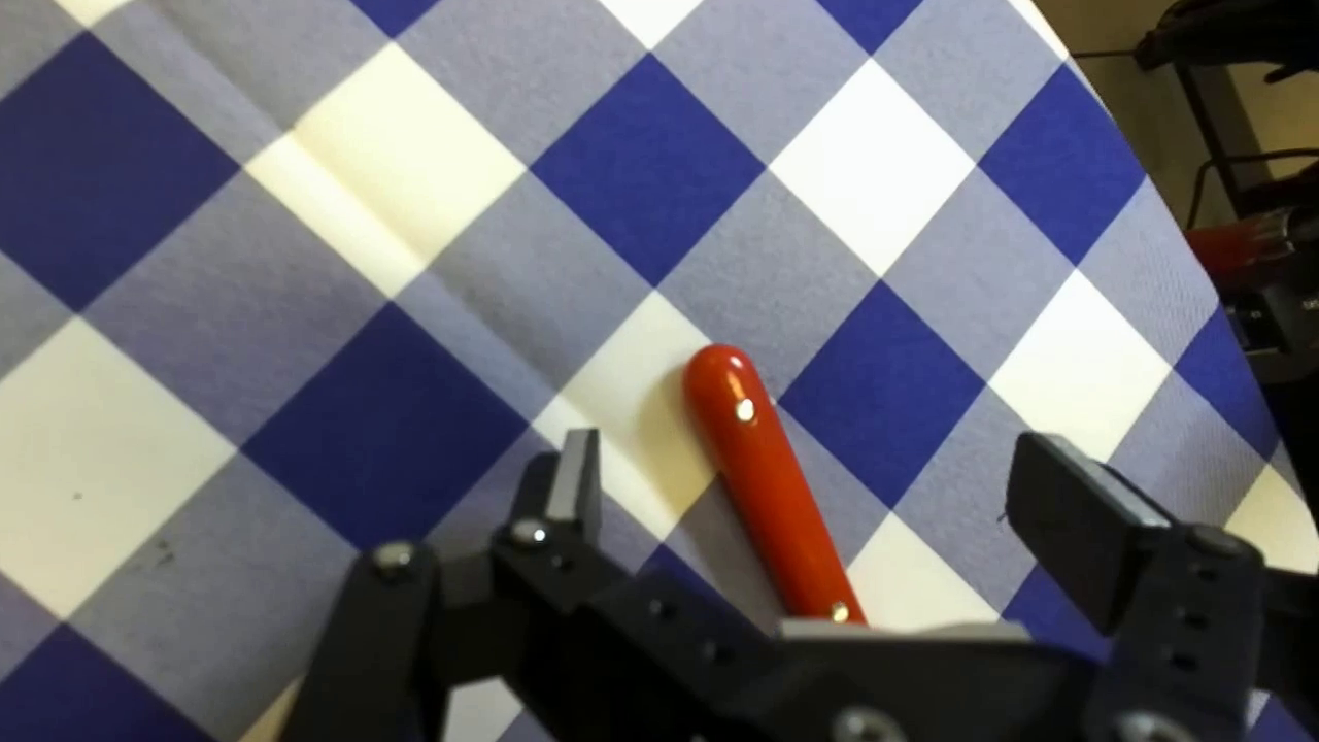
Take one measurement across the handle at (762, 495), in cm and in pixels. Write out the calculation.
True size ≈ 1.7 cm
Edge pixels: (736, 508), (803, 476)
Apparent size = √((803 - 736)² + (508 - 476)²) = 74 px
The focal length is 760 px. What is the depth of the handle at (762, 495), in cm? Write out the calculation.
Distance from the camera = focal length · true size / apparent size = 760 · 1.7 / 74 = 17.5 cm
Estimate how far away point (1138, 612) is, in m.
0.092
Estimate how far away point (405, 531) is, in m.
0.163
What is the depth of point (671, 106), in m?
0.187
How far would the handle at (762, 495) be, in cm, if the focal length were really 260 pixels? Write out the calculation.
Distance from the camera = focal length · true size / apparent size = 260 · 1.7 / 74 = 6.0 cm
